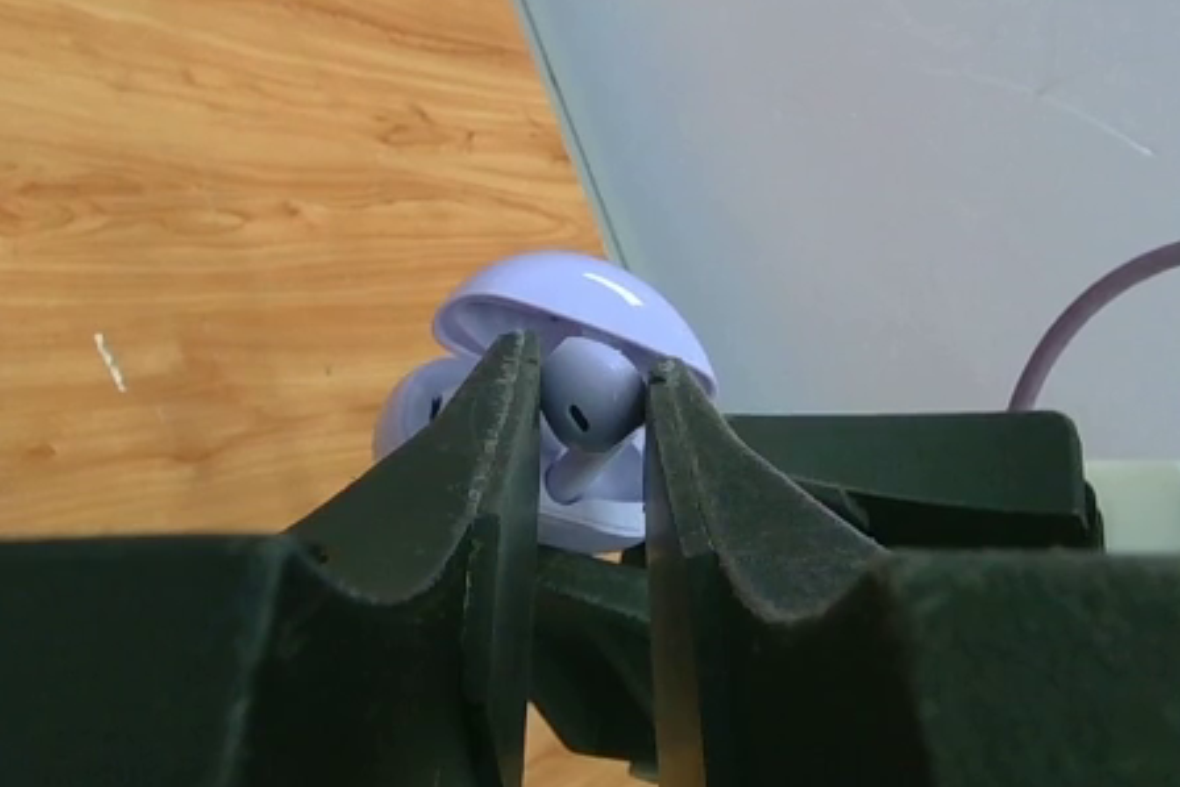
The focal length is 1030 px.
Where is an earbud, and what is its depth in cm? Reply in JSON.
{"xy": [591, 385], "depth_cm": 15.1}
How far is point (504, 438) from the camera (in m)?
0.108
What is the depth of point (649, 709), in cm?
19.4
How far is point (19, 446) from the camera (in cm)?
37.9
